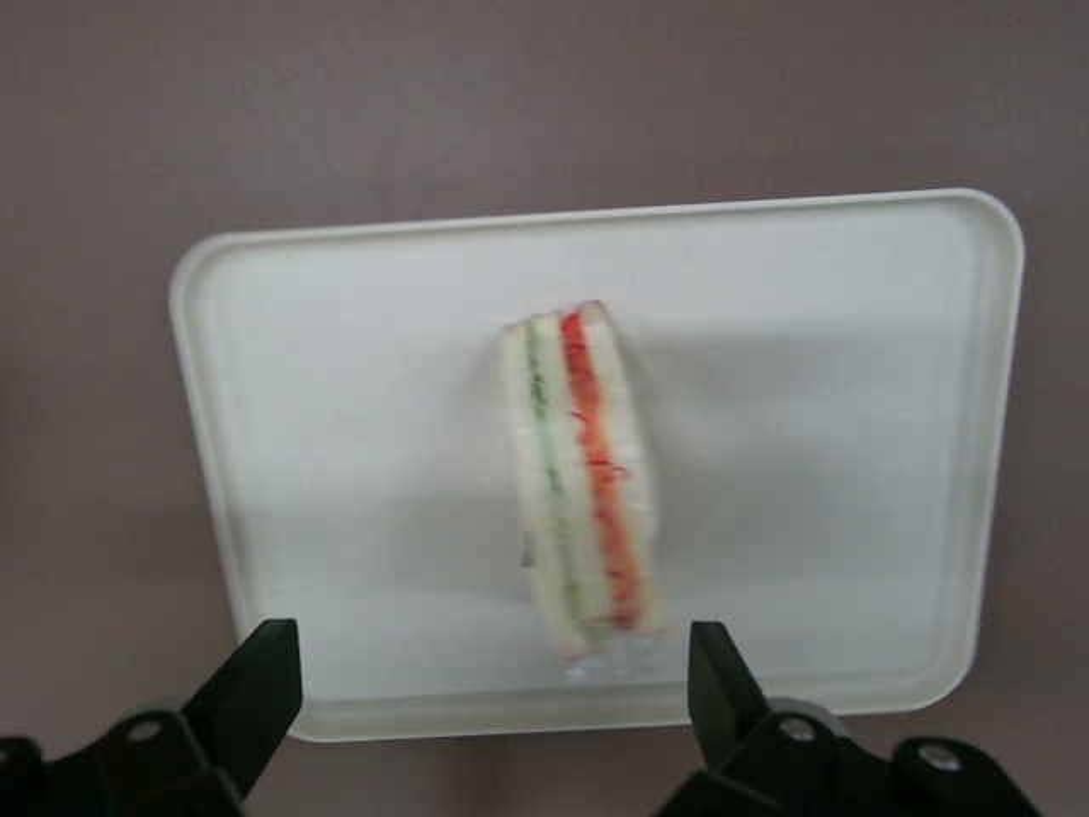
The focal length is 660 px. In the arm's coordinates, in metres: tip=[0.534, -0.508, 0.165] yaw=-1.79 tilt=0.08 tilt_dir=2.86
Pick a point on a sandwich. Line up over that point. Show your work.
Sandwich: pixel (579, 482)
Going straight down, the gripper lands at: (516, 503)
Error right in the image ≈ 0.024 m
Error up in the image ≈ 0.009 m
Image right, in the arm's axes = (cos(yaw), sin(yaw)) = (cos(-1.79), sin(-1.79)) = (-0.217, -0.976)
Image up, in the arm's axes = (-sin(yaw), cos(yaw)) = (0.976, -0.217)
Move = error right * image right + error up * image up = 0.024 * (-0.217, -0.976) + 0.009 * (0.976, -0.217) = (0.004, -0.025) m
New position = tip + move = (0.534, -0.508) + (0.004, -0.025) = (0.538, -0.533) m
Distance to move = sqrt(0.004^2 + (-0.025)^2) = 0.025 m
Lined up before the move (within 0.02 m)? 0.025 >= 0.02, so no
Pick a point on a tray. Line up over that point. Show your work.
Tray: pixel (817, 341)
Going straight down, the gripper lands at: (516, 503)
Error right in the image ≈ 0.138 m
Error up in the image ≈ 0.049 m
Image right, in the arm's axes = (cos(yaw), sin(yaw)) = (cos(-1.79), sin(-1.79)) = (-0.217, -0.976)
Image up, in the arm's axes = (-sin(yaw), cos(yaw)) = (0.976, -0.217)
Move = error right * image right + error up * image up = 0.138 * (-0.217, -0.976) + 0.049 * (0.976, -0.217) = (0.018, -0.145) m
New position = tip + move = (0.534, -0.508) + (0.018, -0.145) = (0.552, -0.653) m
Distance to move = sqrt(0.018^2 + (-0.145)^2) = 0.146 m
Lined up before the move (within 0.02 m)? 0.146 >= 0.02, so no
